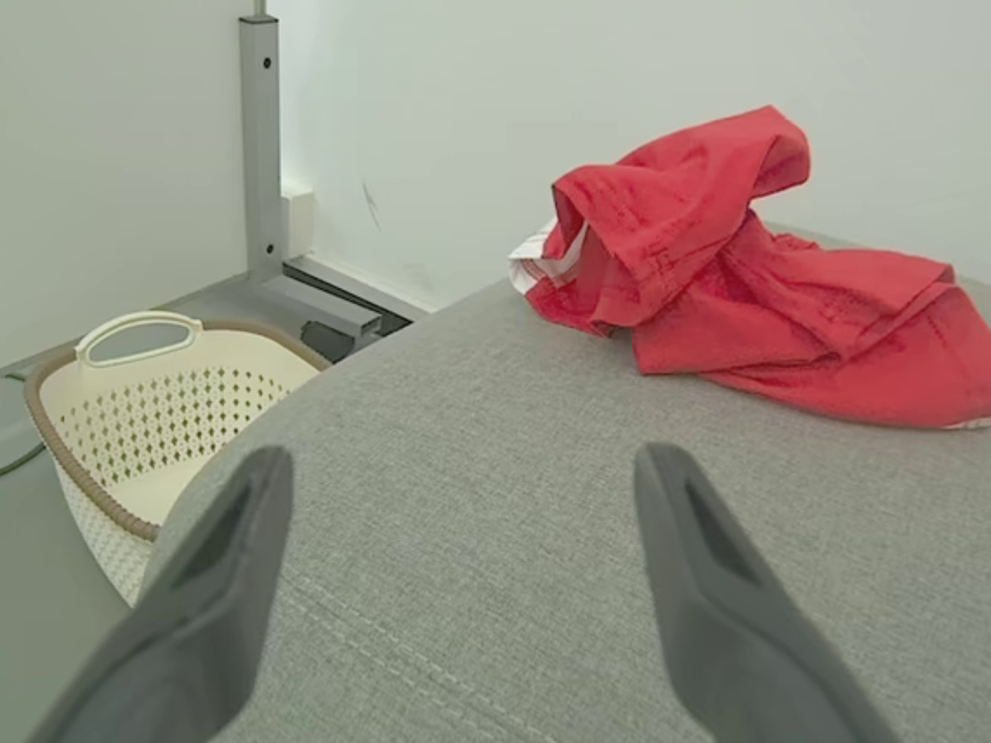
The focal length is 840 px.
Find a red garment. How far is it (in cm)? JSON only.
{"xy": [833, 328], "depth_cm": 33.9}
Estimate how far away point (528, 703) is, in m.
0.265
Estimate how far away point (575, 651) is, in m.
0.270
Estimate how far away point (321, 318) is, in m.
1.016
